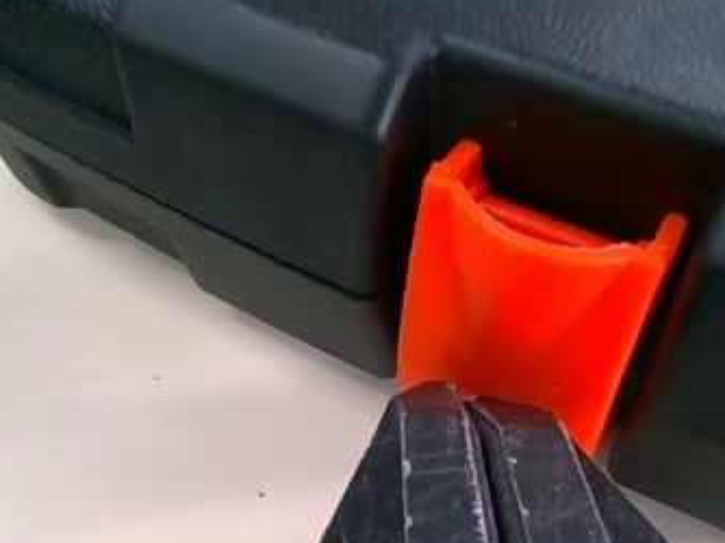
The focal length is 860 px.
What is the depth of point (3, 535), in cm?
13.0
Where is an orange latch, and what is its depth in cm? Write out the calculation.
Position in the image: (526, 309)
Edge pixels: (410, 255), (639, 336)
Size in the image = √((639 − 410)² + (336 − 255)²) = 243 px
Real size ≈ 2.6 cm
Depth = focal length × real size / size in the image = 860 × 2.6 / 243 = 9.2 cm
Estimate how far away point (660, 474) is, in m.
0.114
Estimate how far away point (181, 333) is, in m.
0.149
